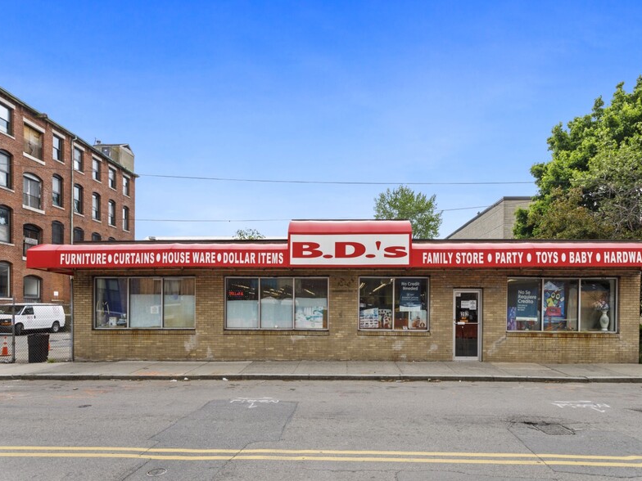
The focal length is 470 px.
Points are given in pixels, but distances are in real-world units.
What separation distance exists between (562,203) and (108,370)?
675 inches

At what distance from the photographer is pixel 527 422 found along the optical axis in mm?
7474

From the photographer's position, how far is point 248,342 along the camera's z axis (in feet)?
45.8

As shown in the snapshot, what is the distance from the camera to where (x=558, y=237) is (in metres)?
18.5

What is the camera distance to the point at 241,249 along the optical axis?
43.1ft

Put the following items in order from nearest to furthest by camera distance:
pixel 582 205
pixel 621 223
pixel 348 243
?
pixel 348 243, pixel 621 223, pixel 582 205

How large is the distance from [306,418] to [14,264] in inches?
1194

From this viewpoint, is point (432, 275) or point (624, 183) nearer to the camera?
point (432, 275)

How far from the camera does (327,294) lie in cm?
1405

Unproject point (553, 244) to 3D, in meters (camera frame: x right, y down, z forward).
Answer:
(6.40, 0.10, 12.86)

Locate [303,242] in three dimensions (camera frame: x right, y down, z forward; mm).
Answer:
(-479, 57, 12932)

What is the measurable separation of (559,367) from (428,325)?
3.62 m

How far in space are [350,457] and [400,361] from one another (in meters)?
8.10

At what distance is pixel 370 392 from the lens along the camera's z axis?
32.8ft

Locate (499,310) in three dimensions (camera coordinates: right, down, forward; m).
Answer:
(5.18, 2.04, 13.65)

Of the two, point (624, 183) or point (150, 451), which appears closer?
point (150, 451)

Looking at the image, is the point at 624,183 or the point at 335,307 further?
the point at 624,183

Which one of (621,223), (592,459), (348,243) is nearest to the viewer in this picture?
(592,459)

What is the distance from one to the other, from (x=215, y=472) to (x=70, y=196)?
3693 centimetres

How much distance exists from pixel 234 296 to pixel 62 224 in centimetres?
2807

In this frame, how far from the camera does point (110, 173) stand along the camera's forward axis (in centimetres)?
4426

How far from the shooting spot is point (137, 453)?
6014 millimetres

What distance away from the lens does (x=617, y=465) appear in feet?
18.3
